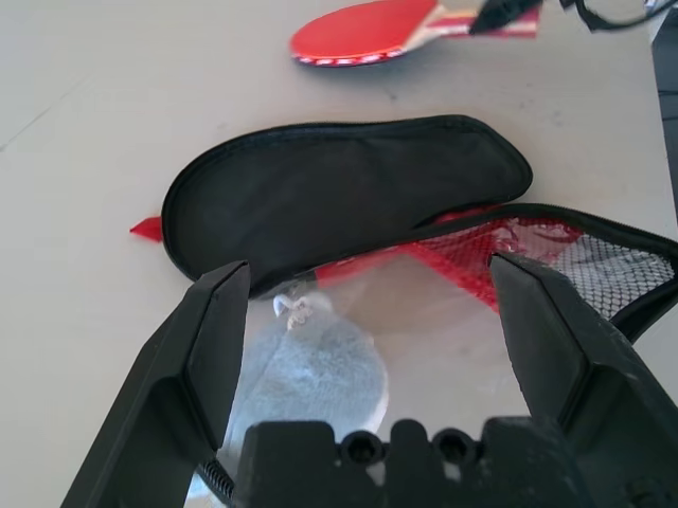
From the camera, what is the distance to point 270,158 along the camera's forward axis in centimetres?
35.6

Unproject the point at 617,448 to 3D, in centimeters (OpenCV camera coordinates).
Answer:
(4.7, 3.3, 7.1)

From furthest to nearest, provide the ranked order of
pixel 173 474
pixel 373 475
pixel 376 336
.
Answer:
pixel 376 336 → pixel 173 474 → pixel 373 475

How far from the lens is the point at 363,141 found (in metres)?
0.36

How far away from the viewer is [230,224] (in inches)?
12.45

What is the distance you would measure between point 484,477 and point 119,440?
0.184ft

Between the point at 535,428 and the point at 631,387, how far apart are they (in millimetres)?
19

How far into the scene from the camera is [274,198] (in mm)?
330

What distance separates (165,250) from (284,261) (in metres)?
0.09

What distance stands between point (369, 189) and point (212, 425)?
26.0 centimetres

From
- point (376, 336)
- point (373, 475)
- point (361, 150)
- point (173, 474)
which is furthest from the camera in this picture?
point (361, 150)

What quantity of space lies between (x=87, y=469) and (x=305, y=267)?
225 mm

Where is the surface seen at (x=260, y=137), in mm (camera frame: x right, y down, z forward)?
(-71, -104, 365)

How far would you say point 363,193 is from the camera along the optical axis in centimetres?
32.6

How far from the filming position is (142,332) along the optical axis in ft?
0.89

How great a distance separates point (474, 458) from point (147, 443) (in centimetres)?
5.4

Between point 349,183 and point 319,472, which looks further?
point 349,183

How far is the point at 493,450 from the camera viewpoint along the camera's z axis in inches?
2.38

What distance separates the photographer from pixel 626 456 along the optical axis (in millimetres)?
68

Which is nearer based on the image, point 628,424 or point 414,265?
point 628,424

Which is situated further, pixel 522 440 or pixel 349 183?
pixel 349 183

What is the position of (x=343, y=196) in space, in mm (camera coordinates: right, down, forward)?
(2, -46, 326)

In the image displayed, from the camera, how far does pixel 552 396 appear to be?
3.29 inches
